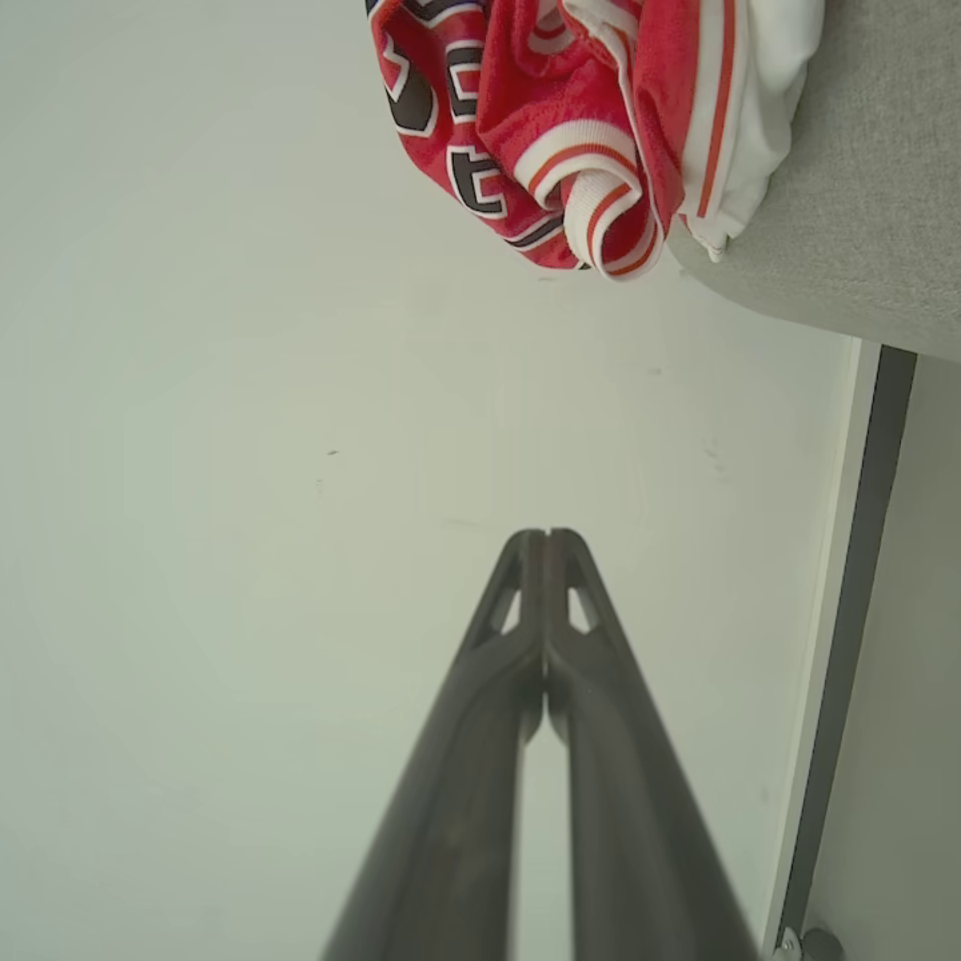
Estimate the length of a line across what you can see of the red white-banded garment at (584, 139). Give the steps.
Physical size ≈ 13.8 cm
Opposite edges: (402, 139), (788, 139)
Size in the image = 788 - 402 = 386 px
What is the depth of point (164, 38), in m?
0.47
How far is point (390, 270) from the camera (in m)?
0.56
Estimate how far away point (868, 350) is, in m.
0.62
